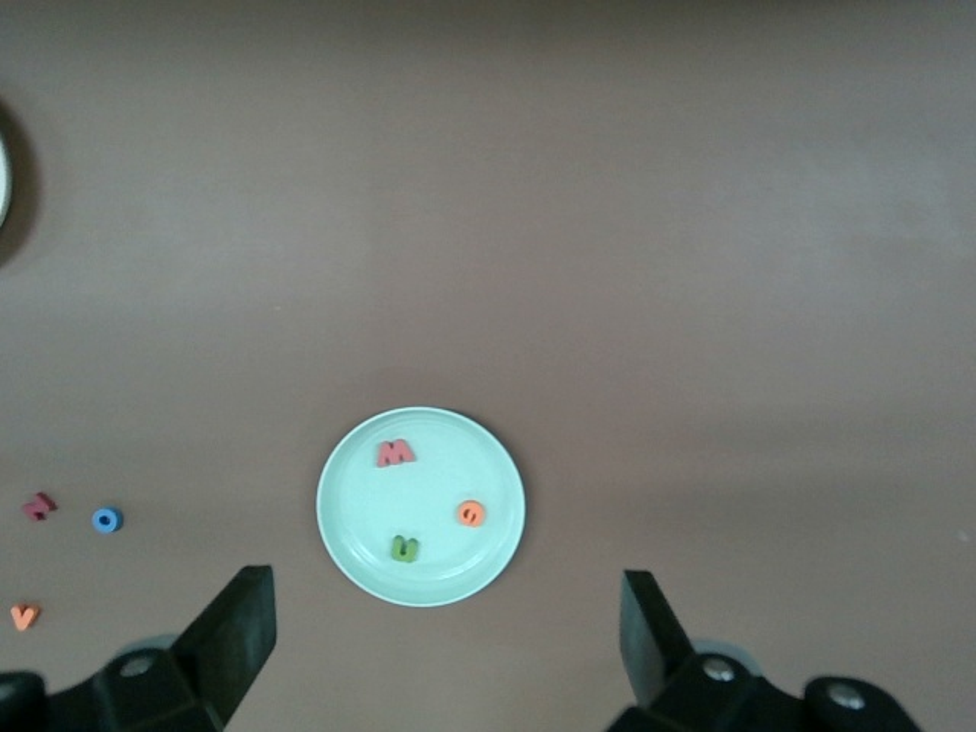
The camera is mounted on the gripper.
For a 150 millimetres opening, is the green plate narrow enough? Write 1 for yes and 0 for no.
0
